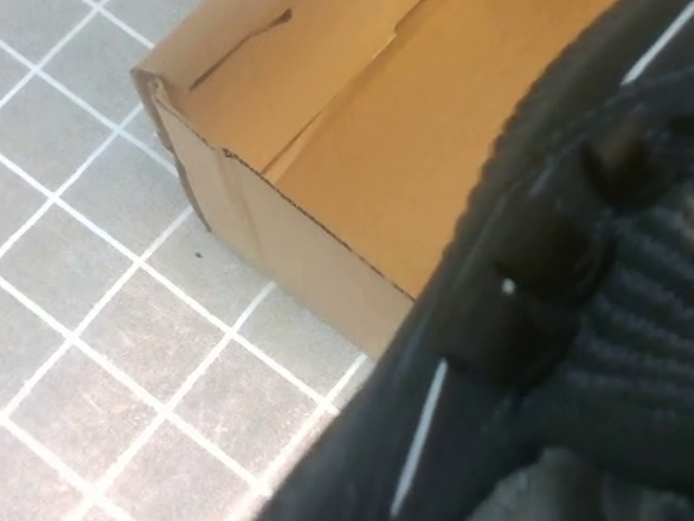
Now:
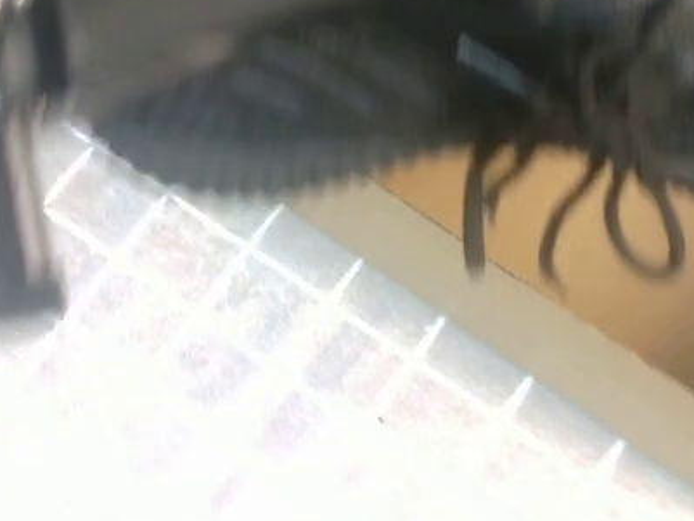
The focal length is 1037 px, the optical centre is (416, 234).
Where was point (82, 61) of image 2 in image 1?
moved
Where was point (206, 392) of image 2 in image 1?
[172, 507]
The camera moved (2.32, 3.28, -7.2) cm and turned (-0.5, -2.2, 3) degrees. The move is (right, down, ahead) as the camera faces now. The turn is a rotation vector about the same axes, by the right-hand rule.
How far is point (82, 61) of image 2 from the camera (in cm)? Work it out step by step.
Match in image 1: it moved, so can't triangulate
Depth: about 18.9 cm
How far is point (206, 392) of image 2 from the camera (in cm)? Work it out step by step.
Match in image 1: (172, 507)
Lens distortion: small
Without the rotation = (172, 507) rotated by (0.5, 2.2, -3) degrees = (228, 506)
Disparity in y = 506 - 392 = 114 px
Pixels from centre = 506 - 234 = 272 px
Depth = (focal length * move down - pixels from centre * move ahead) / disparity = (1037 * 3.28 - 272 * (-7.2)) / 114 = (3401.36 - (-1958.4)) / 114 = 5359.76 / 114 = 47.0 cm
